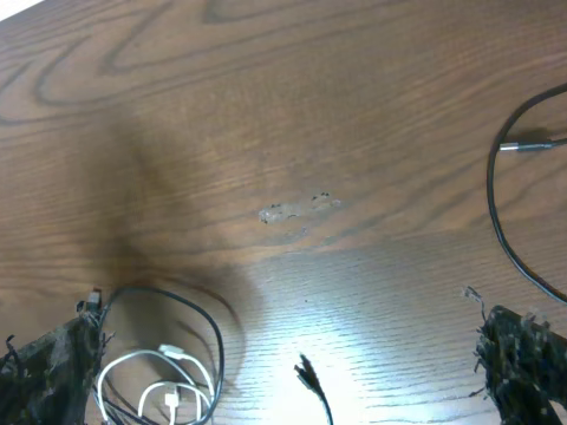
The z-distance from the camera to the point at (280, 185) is 37.4 centimeters.
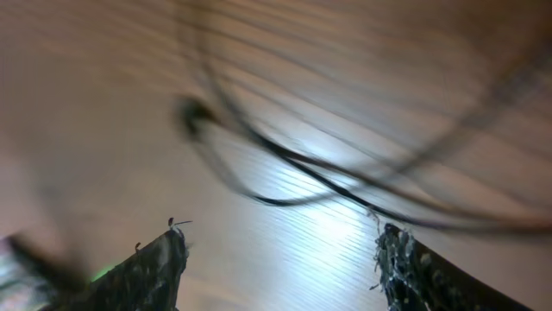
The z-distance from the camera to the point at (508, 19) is 12.5 centimeters.
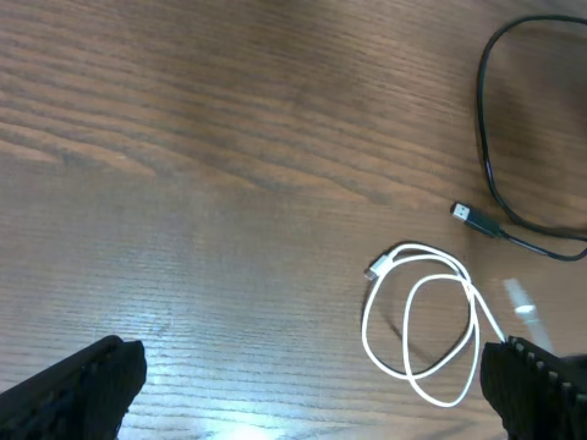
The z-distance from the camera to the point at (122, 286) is 28.3 centimeters.
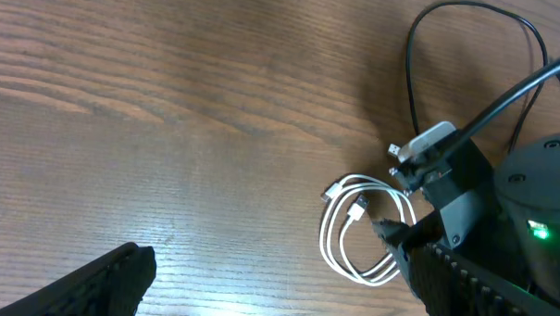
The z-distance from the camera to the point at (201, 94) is 29.0 centimeters.
